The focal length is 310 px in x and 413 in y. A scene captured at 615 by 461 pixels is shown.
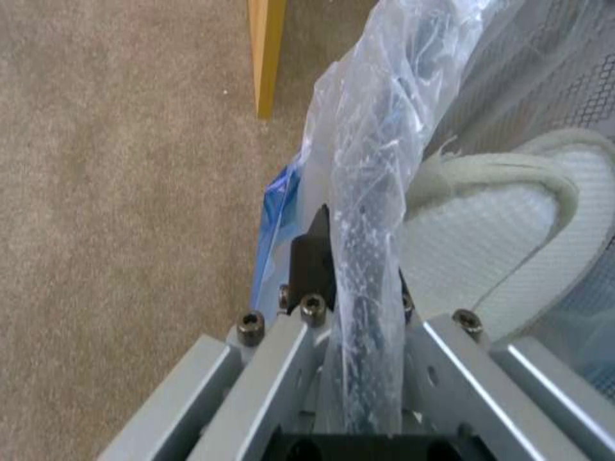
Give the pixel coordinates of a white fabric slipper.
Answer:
[500, 237]

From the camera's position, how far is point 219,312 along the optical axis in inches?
16.76

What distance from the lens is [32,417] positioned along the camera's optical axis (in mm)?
343

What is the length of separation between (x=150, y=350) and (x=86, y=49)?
1.401ft

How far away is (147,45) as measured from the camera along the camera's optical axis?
57.3cm

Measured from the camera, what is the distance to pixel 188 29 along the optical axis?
0.605 metres

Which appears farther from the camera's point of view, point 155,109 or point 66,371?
point 155,109

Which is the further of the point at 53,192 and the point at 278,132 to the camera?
the point at 278,132

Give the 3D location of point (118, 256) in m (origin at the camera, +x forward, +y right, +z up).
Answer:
(0.425, -0.257, -0.024)

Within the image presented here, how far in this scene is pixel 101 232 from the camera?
432 mm

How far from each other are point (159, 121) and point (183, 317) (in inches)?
10.14

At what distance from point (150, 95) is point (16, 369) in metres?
0.350

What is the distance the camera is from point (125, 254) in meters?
0.428

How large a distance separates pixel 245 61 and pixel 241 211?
252 millimetres

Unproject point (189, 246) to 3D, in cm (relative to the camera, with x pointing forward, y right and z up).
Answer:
(45.1, -16.8, -1.5)

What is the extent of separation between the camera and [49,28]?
53.9 cm

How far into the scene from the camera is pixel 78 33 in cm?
55.2
